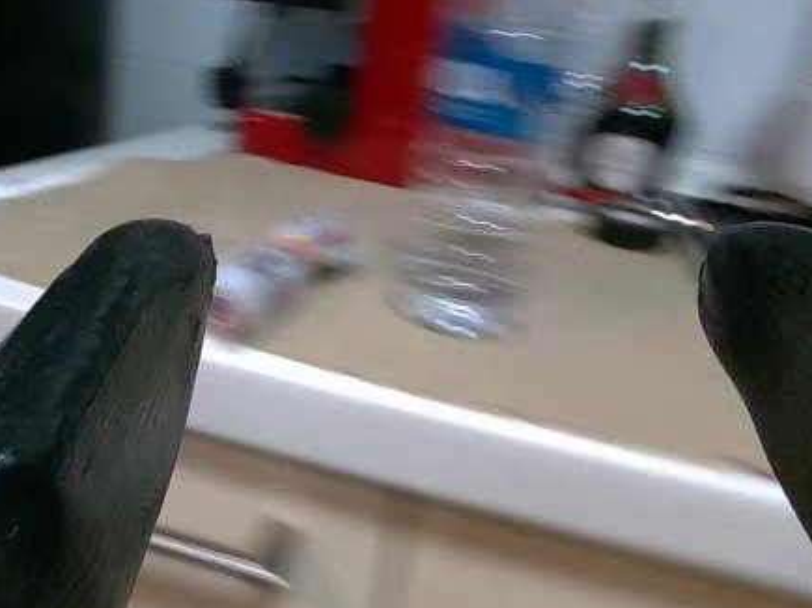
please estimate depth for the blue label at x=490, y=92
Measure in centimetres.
Close to 32.4 cm.

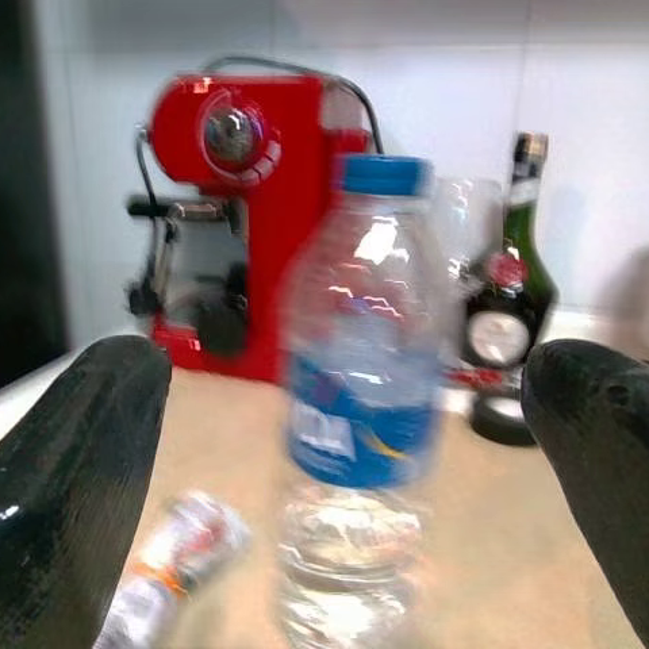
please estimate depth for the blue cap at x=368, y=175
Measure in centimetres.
Close to 18.2 cm.

